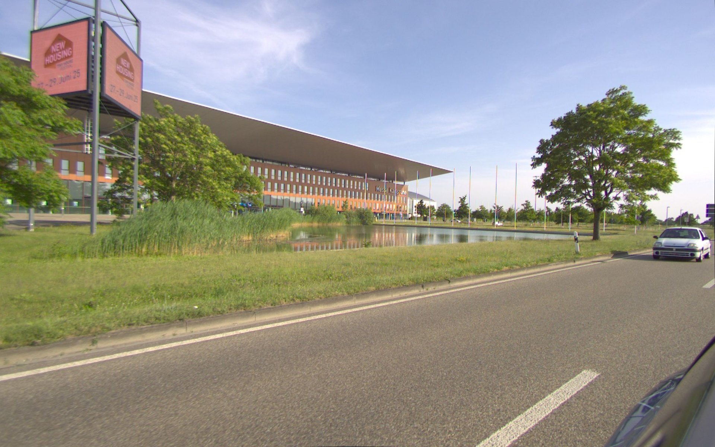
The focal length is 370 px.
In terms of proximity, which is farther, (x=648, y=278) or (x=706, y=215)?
(x=706, y=215)

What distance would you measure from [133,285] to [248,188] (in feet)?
182

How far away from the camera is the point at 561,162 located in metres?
32.8

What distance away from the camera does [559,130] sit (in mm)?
34690

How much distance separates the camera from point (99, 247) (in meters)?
13.5

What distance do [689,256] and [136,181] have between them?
1527 inches

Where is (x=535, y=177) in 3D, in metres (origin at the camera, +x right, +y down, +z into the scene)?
(17.68, -3.87, 35.79)

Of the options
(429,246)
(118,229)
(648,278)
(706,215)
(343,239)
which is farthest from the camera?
(706,215)

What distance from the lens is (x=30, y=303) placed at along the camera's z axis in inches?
288

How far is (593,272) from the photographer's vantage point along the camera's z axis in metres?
11.0

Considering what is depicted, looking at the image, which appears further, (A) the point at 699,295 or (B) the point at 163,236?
(B) the point at 163,236

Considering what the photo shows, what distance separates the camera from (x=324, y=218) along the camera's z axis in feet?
249

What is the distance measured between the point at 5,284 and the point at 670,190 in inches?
1675

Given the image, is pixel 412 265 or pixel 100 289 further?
pixel 412 265

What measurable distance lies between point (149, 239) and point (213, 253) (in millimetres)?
2419

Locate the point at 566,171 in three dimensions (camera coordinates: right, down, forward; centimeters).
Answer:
(2002, -431, 3458)

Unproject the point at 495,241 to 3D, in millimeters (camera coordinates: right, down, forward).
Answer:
(10243, 1537, 26591)

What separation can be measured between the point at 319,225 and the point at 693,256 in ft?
208

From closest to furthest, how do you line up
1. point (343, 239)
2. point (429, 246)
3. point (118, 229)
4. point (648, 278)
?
point (648, 278)
point (118, 229)
point (429, 246)
point (343, 239)

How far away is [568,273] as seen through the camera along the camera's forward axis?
35.5ft

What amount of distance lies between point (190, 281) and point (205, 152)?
2657 centimetres

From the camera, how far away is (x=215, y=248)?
52.3ft

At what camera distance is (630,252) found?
18.5 metres
